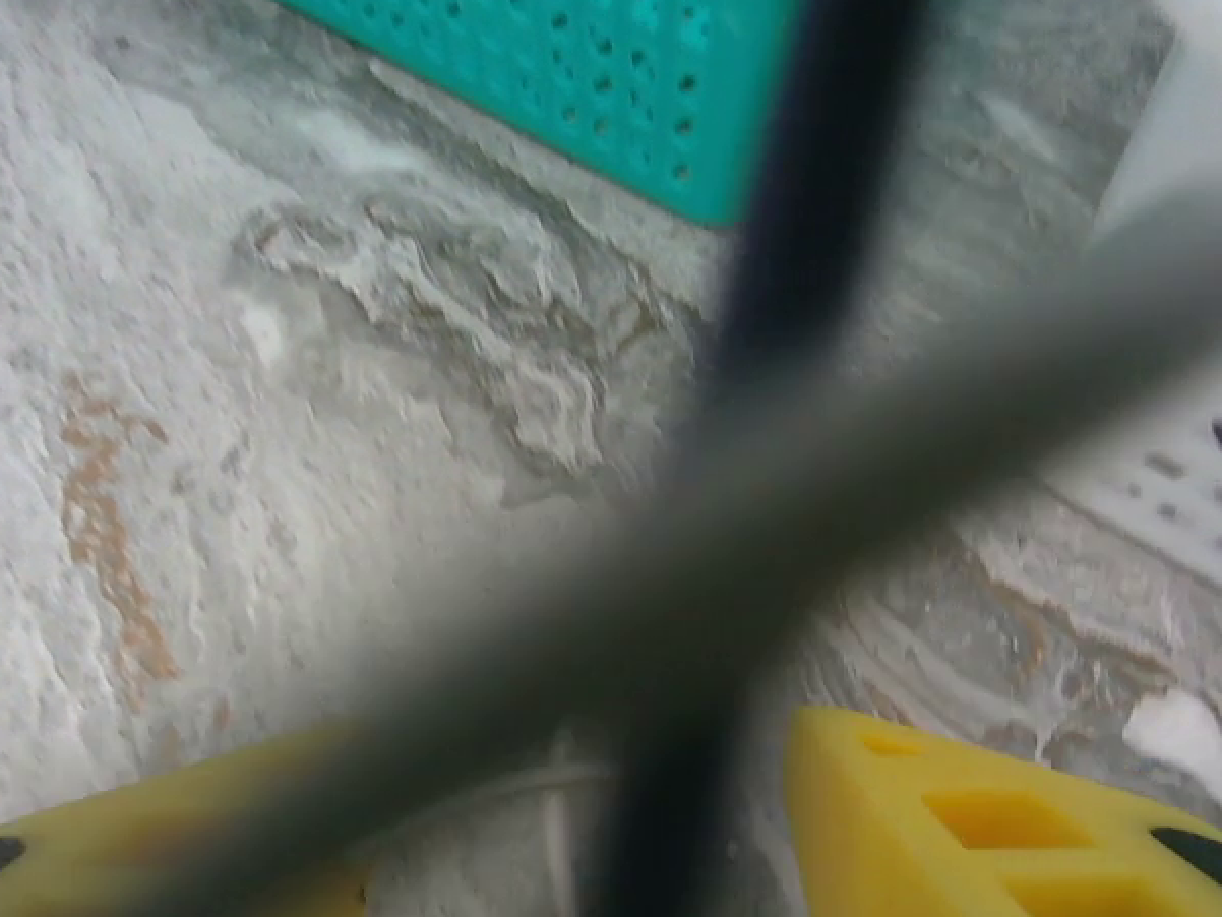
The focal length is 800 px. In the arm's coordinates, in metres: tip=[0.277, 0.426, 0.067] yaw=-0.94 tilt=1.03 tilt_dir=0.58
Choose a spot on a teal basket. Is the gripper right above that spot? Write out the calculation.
Teal basket: at (592, 66)
Spot straight below the gripper: (563, 814)
Gap right in the image ~ 0.005 m
Gap up in the image ~ 0.142 m
Image right, in the arm's axes = (cos(yaw), sin(yaw)) = (cos(-0.94), sin(-0.94)) = (0.590, -0.808)
Image up, in the arm's axes = (-sin(yaw), cos(yaw)) = (0.808, 0.590)
Move = gap right * image right + gap up * image up = 0.005 * (0.590, -0.808) + 0.142 * (0.808, 0.590) = (0.118, 0.080) m
New position = tip + move = (0.277, 0.426) + (0.118, 0.080) = (0.395, 0.506) m
Distance to move = sqrt(0.118**2 + 0.080**2) = 0.143 m
Lined up (within 0.02 m)? 0.143 >= 0.02, so no
